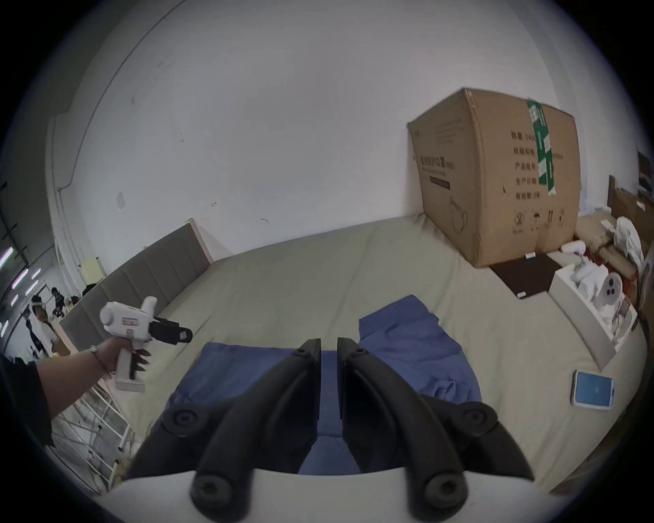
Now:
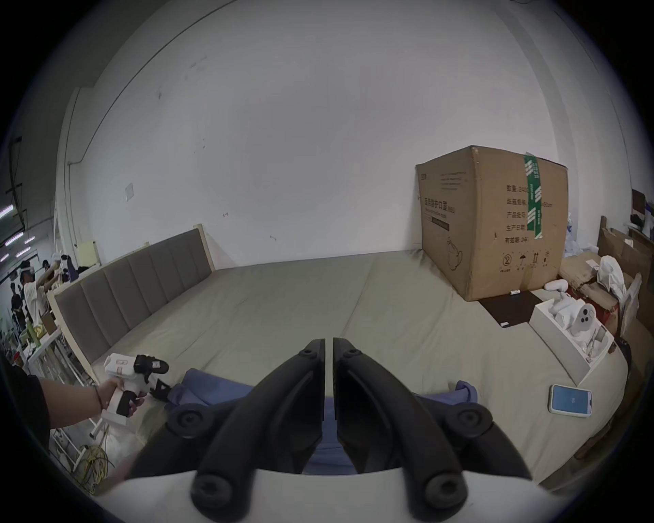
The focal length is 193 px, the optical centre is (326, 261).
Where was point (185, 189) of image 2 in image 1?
[171, 186]
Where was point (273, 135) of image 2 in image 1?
[248, 114]
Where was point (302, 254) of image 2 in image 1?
[297, 232]
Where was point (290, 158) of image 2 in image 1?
[269, 134]
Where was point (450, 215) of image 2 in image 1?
[449, 171]
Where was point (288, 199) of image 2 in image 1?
[274, 177]
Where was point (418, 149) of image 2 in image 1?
[407, 106]
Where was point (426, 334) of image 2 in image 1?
[431, 312]
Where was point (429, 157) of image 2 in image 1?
[420, 112]
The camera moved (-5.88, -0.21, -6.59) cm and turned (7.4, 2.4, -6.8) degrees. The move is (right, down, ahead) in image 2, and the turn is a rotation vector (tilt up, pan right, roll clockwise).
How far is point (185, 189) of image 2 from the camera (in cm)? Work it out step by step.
Match in image 1: (171, 186)
Lens distortion: too large to triangulate
Estimated depth: about 117.9 cm
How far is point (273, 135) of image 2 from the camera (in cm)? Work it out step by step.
Match in image 1: (248, 114)
Lens distortion: too large to triangulate
Estimated depth: about 98.3 cm
